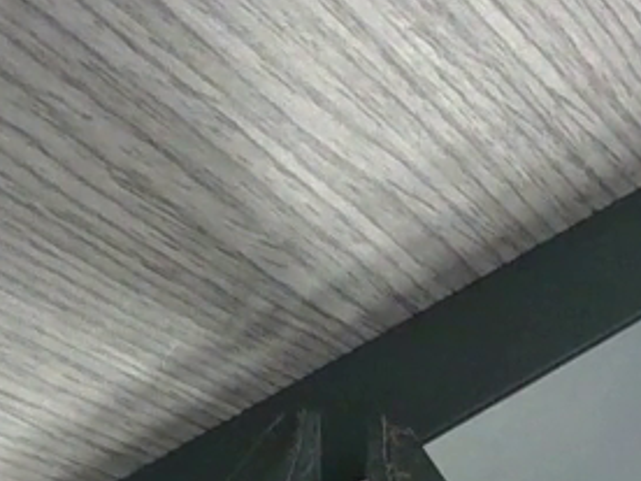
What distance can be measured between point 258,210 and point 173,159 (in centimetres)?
1.6

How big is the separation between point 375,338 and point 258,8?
0.209ft

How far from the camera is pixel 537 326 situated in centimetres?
16.3

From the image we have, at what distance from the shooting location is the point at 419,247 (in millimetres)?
165

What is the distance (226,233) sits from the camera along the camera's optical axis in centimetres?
15.0

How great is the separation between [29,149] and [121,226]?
0.058ft

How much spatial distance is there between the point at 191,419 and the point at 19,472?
2.8 centimetres

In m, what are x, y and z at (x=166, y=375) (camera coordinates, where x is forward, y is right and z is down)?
(0.160, -0.024, 0.022)

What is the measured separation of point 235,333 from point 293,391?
0.055 ft

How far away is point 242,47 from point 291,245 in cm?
3.4

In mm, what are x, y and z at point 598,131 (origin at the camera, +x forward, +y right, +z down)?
(167, 46, -18)

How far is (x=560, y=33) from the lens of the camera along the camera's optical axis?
6.03 inches

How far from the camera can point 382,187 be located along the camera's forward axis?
0.156 metres

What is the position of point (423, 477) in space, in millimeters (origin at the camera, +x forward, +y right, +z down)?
(111, 12, 27)

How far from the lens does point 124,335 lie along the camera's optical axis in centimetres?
15.3

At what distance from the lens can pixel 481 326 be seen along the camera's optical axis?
0.166 metres

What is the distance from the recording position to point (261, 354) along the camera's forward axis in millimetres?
165

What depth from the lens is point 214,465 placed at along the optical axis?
6.46 inches
